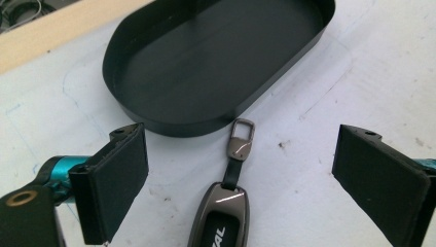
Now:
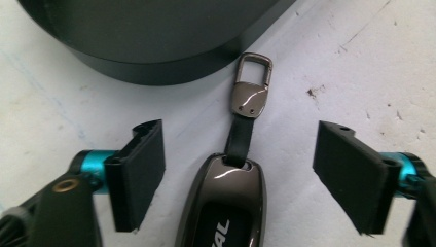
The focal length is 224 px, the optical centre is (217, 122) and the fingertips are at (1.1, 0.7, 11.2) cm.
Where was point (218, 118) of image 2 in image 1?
[219, 160]
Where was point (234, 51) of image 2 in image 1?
[230, 117]
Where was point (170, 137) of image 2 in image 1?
[186, 173]
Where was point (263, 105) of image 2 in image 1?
[249, 152]
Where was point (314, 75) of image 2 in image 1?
[283, 134]
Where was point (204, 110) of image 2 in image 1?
[209, 155]
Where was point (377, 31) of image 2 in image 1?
[324, 106]
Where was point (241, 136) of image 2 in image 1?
[234, 171]
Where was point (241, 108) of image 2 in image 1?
[234, 153]
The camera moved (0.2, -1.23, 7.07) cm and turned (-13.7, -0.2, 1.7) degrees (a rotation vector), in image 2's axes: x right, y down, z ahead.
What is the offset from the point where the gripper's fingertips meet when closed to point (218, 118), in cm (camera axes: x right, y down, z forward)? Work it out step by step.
Same point in image 1: (219, 160)
Lens distortion: small
With the camera's turn undone = (219, 160) rotated by (13.7, 0.2, -1.7) degrees = (220, 106)
Shift in y = 106 - 118 = -12 px
Pixels from centre = 106 - 122 = -16 px
Depth = (focal length · move down - pixels from centre · move ahead) / shift = (224 · (-1.23) - (-16) · 7.07) / (-12) = (-275.52 - (-113.12)) / (-12) = -162.4 / (-12) = 13.5 cm
Right of the camera = (x - centre x) · depth / focal length = (218 - 217) · 13.5 / 224 = 0.1 cm
Down from the camera = (y - centre y) · depth / focal length = (118 - 122) · 13.5 / 224 = -0.2 cm
From the fingertips = (right, down, depth) - fingertips = (0.1, -0.2, 13.5) - (1.1, 0.7, 11.2) = (-1.0, -0.9, 2.3) cm
Between the fingers? no
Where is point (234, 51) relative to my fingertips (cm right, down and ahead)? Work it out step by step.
Same point in image 1: (230, 117)
Lens distortion: small, but the shift is too small to rely on once the turn is undone
Depth by eye ≈ 13.0 cm
Right of the camera = (x - centre x) · depth / focal length = (234 - 217) · 13.0 / 224 = 1.0 cm
Down from the camera = (y - centre y) · depth / focal length = (51 - 122) · 13.0 / 224 = -4.1 cm
From the fingertips = (right, down, depth) - fingertips = (1.0, -4.1, 13.0) - (1.1, 0.7, 11.2) = (-0.1, -4.8, 1.8) cm
Between the fingers? no
